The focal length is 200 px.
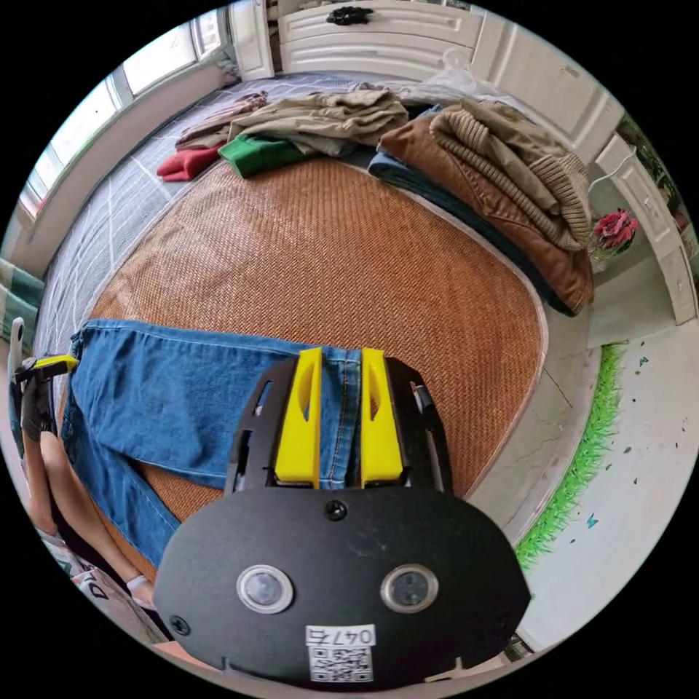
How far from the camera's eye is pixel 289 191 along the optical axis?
243 mm

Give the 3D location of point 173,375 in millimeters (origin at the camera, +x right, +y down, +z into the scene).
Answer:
(-210, 26, 186)

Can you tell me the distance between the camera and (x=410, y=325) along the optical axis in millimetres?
210

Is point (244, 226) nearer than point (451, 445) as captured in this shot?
No

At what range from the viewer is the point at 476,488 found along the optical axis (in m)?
0.19

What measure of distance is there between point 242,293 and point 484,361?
11.54 inches

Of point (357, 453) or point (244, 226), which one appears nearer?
point (357, 453)

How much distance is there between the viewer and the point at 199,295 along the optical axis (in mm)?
215

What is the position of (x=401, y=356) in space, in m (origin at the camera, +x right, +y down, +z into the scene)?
(0.051, 0.003, 0.203)

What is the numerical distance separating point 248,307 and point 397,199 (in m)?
0.25

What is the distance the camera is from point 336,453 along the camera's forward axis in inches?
7.00

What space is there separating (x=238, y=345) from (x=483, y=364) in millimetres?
275

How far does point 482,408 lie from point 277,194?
0.40m

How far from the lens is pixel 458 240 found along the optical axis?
0.759ft

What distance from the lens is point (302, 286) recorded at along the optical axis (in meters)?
0.22

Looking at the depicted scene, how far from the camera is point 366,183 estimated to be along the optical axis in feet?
0.82

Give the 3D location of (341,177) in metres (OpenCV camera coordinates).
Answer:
(-0.016, -0.276, 0.251)

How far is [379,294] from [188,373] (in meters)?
0.23

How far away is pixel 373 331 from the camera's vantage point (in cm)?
20.8

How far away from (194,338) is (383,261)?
0.24 m

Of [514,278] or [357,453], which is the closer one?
[357,453]
